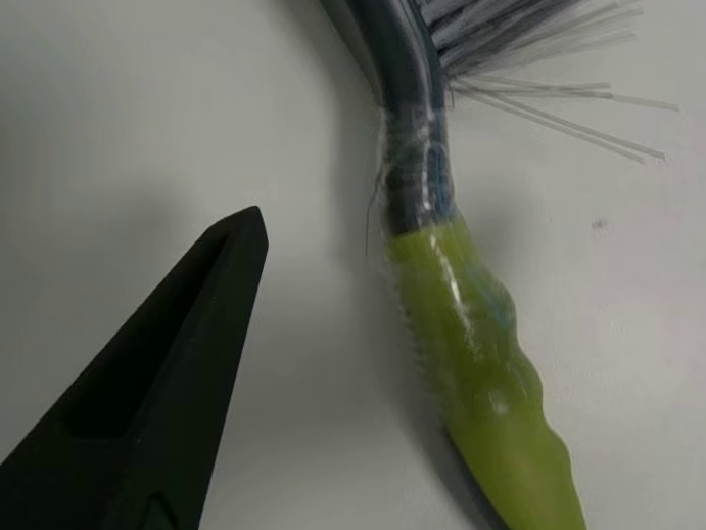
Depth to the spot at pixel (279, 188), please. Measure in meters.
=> Around 0.189 meters.
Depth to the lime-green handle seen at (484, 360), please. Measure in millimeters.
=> Around 159 millimeters.
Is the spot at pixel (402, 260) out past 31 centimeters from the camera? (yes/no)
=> No.
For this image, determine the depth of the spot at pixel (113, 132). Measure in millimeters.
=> Around 190 millimeters.
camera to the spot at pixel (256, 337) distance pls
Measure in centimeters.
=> Around 18.8 centimeters.
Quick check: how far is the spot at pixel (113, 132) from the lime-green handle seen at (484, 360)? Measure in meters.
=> Around 0.116 meters.
